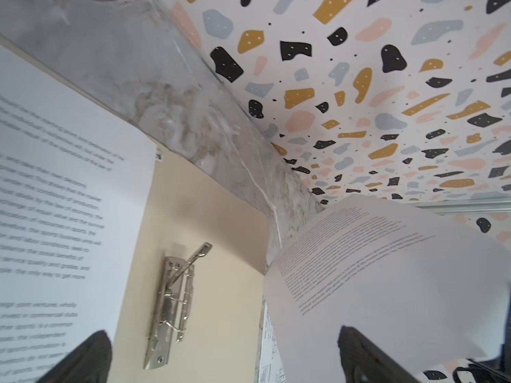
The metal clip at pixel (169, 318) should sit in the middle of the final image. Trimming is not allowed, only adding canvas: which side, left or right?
Left
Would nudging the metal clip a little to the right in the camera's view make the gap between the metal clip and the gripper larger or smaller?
Smaller
